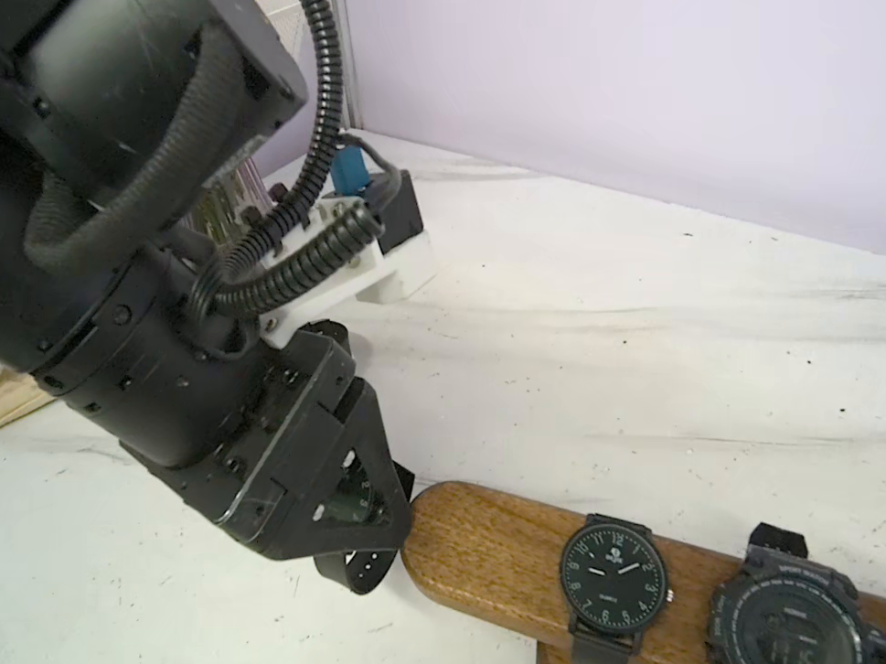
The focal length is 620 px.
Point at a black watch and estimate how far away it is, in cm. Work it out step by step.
Location: (613, 567)
Edges: (566, 601), (668, 584)
Span in pixels = √((668 − 566)² + (601 − 584)²) = 103 px
True span ≈ 3.8 cm
Depth = focal length × true span / span in pixels = 620 × 3.8 / 103 = 22.9 cm
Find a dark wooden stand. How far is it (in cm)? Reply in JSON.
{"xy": [485, 540], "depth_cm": 26.1}
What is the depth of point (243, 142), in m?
0.146
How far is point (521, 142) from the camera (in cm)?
71.1
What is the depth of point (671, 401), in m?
0.418
